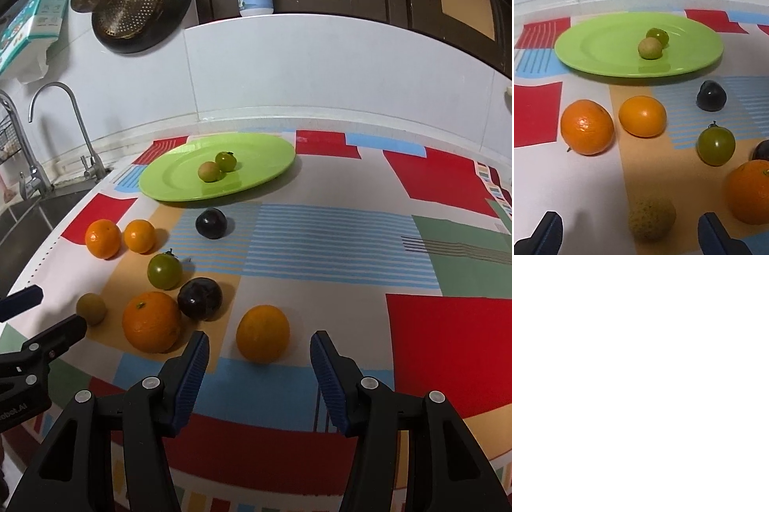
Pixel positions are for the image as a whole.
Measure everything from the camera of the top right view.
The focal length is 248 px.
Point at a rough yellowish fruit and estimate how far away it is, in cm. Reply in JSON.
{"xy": [651, 218], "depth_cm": 12.7}
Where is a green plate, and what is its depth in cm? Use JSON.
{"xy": [592, 56], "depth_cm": 28.0}
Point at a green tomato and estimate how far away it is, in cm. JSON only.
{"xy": [715, 145], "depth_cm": 16.0}
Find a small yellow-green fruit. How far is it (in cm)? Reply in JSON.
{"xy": [649, 47], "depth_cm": 26.1}
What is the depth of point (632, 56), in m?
0.281
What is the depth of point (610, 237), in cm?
14.0
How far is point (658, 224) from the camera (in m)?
0.127
